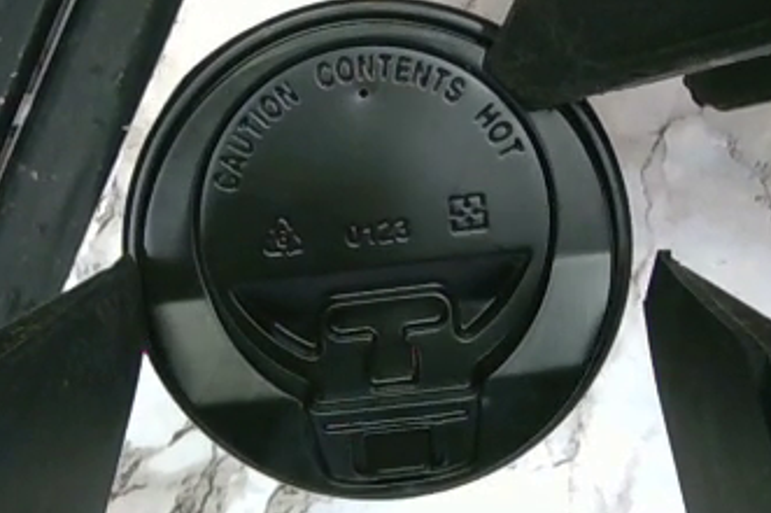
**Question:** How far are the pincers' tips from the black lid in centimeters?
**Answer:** 0.6 cm.

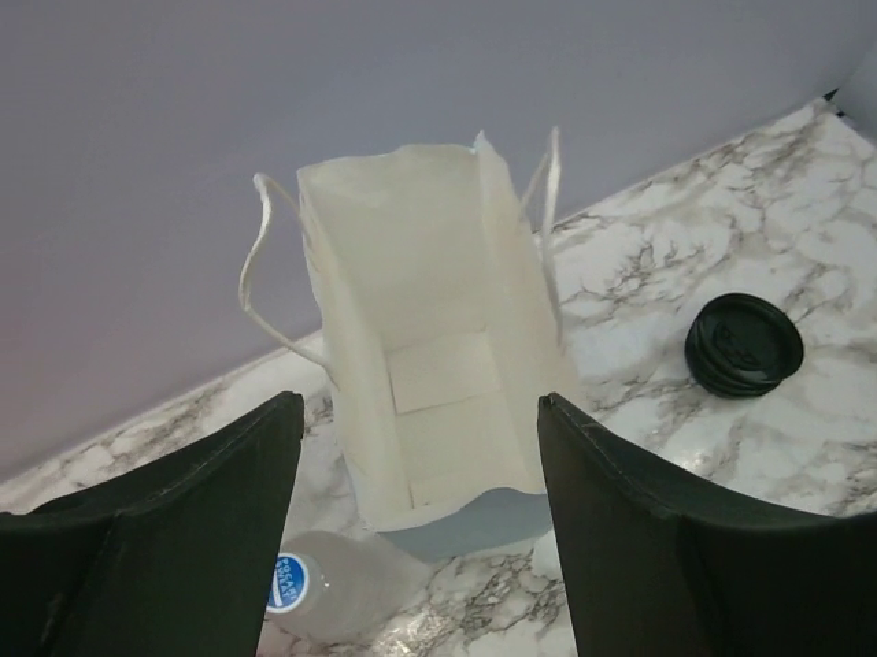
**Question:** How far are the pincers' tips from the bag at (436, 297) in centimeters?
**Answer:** 33.9 cm.

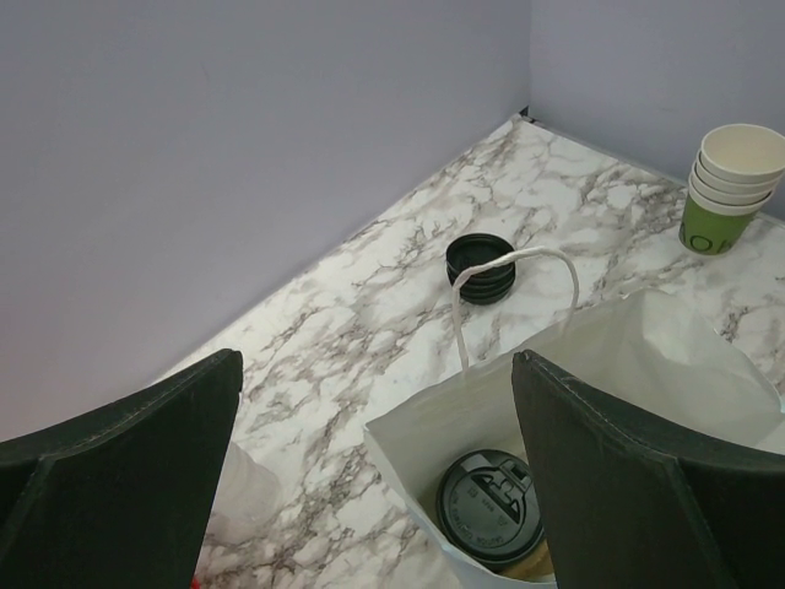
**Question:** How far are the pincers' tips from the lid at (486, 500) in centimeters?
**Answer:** 28.3 cm.

